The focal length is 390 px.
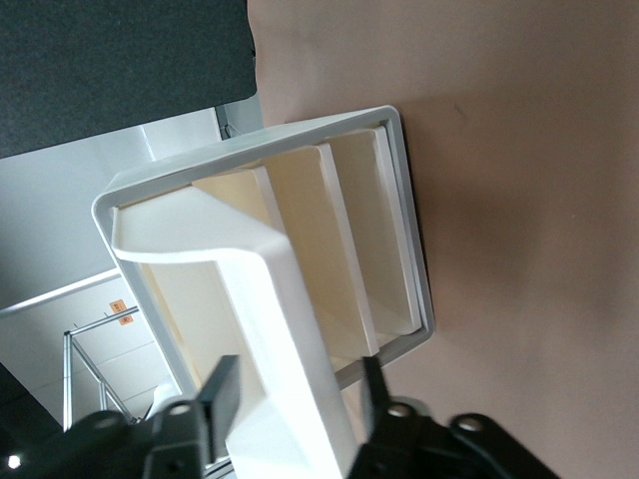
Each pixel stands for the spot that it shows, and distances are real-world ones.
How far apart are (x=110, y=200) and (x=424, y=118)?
0.28m

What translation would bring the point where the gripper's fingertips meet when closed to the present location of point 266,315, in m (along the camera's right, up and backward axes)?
(-0.012, 0.034, 0.013)

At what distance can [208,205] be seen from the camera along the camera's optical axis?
21.5cm

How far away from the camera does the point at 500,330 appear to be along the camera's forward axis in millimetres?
373

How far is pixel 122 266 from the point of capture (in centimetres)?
30.7

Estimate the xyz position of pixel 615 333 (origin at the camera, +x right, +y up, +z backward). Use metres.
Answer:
(0.205, -0.063, -0.268)

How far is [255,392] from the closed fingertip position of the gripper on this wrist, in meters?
0.20

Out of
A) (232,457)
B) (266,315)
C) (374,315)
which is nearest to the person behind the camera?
(266,315)

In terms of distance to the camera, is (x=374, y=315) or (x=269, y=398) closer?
(x=269, y=398)

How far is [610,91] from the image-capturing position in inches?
8.64

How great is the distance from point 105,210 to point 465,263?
32.6 cm

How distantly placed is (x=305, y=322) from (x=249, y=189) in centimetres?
23.0

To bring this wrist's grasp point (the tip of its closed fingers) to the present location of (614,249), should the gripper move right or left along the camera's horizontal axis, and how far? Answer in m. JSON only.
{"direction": "right", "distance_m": 0.200}

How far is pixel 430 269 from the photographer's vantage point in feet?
1.46

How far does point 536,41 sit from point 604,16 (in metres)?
0.04

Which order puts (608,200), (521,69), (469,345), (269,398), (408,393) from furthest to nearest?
1. (408,393)
2. (469,345)
3. (269,398)
4. (521,69)
5. (608,200)

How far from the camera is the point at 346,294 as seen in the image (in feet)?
1.47

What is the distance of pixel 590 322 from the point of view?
283 mm

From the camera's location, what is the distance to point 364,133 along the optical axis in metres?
0.40

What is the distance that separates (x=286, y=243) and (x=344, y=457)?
0.11 metres

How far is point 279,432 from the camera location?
0.969 ft

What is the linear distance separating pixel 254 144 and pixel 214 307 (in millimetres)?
152

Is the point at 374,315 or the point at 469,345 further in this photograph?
the point at 374,315

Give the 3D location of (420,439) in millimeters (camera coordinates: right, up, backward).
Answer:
(28, -56, -109)

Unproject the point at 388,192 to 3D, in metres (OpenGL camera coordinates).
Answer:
(0.071, 0.055, -0.414)

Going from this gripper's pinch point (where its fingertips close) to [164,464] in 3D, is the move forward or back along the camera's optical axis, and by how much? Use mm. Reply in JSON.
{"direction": "back", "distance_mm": 78}

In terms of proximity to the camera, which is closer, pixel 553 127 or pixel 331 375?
pixel 331 375
